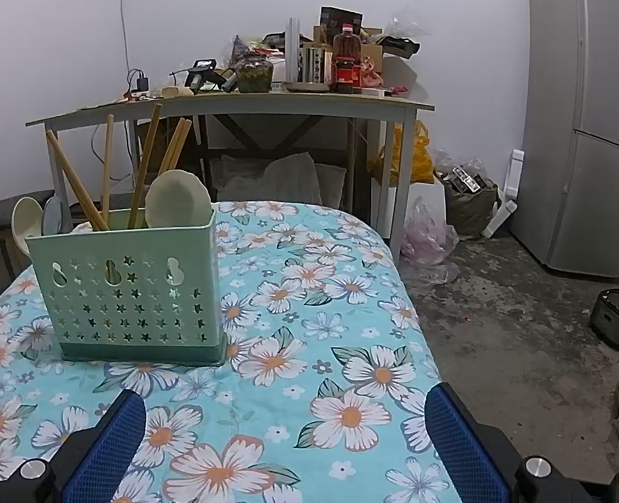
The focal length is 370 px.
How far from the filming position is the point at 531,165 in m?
1.807

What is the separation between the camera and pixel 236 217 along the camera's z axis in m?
0.636

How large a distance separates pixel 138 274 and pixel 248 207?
384 millimetres

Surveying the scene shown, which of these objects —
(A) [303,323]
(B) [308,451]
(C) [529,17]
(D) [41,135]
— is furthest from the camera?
(C) [529,17]

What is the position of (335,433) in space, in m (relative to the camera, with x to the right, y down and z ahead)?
(0.022, 0.140, 0.264)

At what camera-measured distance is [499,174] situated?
206.1 centimetres

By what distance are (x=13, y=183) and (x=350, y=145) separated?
161.5cm

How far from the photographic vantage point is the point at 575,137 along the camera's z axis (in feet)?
4.458

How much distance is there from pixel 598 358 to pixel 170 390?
57.03 inches

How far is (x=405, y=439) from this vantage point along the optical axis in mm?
259

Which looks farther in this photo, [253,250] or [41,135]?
[41,135]

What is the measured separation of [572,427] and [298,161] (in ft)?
4.434

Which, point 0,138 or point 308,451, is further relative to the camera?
point 0,138

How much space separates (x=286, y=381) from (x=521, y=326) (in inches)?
48.79

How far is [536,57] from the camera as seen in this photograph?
64.67 inches

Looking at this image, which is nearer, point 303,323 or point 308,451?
point 308,451

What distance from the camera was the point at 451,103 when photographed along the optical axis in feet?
6.370

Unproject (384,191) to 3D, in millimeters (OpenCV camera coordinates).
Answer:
(297, -238, 1445)

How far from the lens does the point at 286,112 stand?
874mm

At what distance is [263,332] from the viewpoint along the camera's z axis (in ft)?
1.246

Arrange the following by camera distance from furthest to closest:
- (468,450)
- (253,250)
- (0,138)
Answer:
1. (0,138)
2. (253,250)
3. (468,450)

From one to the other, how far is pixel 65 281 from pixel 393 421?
0.314 meters

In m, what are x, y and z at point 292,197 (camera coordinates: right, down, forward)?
(-0.067, -0.213, 1.474)
